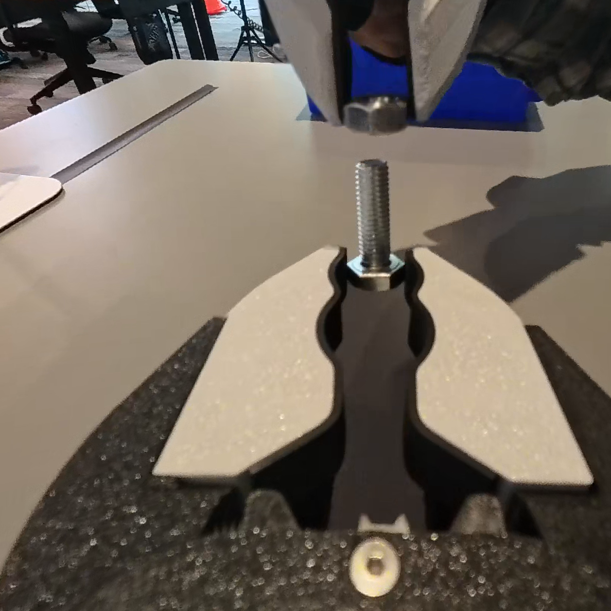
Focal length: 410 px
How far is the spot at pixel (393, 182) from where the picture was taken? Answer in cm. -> 37.4
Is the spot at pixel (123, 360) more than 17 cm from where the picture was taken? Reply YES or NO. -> YES.
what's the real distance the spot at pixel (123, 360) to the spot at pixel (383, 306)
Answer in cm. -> 15.3
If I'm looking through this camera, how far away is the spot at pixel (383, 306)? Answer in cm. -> 26.0
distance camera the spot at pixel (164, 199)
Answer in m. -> 0.394
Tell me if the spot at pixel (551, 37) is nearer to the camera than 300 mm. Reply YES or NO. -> YES.
